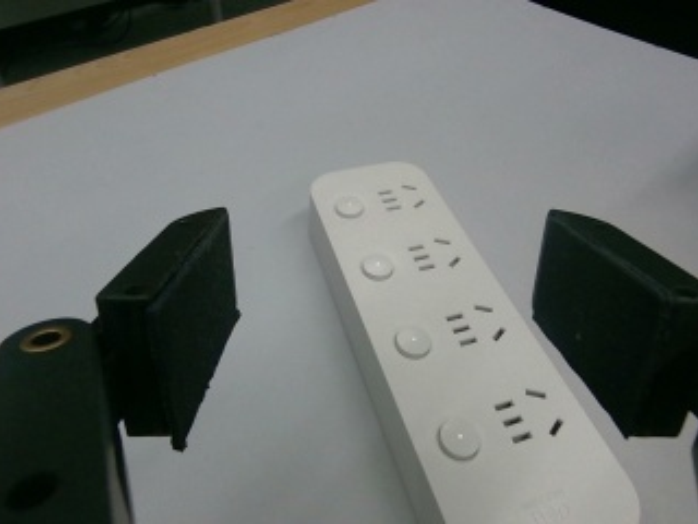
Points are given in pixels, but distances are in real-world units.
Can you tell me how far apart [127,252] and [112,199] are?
0.049 metres

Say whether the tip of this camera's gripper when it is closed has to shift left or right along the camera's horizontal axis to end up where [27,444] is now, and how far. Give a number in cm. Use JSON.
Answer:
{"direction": "left", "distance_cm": 4.7}

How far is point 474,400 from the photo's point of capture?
178mm

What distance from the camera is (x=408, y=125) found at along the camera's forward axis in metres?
0.357

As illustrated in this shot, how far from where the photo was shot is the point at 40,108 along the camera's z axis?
38.3 cm

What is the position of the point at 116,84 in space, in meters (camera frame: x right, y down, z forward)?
(-0.203, -0.155, 0.412)

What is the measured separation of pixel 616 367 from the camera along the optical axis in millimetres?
84

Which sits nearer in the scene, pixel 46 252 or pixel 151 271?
pixel 151 271

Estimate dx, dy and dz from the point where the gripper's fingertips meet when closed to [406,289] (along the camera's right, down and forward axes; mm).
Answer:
(15, 10, 101)

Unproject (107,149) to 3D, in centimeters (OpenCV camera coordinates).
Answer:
(-16.6, -7.8, 32.7)

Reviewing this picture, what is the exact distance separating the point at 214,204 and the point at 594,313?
0.245 m

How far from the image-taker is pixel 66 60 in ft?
5.352

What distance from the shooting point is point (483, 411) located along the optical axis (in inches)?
6.92

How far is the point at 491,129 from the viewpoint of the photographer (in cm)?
35.5

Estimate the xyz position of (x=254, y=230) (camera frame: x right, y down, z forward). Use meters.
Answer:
(-0.056, -0.018, 0.279)

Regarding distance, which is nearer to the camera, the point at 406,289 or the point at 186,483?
the point at 186,483

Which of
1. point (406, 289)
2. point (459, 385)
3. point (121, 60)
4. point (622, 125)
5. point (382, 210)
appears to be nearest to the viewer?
point (459, 385)

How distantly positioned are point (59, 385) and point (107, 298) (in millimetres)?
14

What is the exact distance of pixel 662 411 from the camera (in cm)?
7.9

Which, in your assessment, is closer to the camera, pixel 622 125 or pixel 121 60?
pixel 622 125

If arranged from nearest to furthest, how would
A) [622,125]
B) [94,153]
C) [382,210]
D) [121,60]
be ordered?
[382,210]
[94,153]
[622,125]
[121,60]

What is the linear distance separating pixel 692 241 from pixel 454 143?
0.161m

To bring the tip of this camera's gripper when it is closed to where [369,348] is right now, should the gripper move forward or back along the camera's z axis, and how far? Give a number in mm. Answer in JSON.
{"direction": "forward", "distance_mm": 87}

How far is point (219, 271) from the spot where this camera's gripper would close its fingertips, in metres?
0.040

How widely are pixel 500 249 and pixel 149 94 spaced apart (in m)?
0.294

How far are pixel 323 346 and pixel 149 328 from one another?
160 mm

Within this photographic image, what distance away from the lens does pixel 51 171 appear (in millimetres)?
310
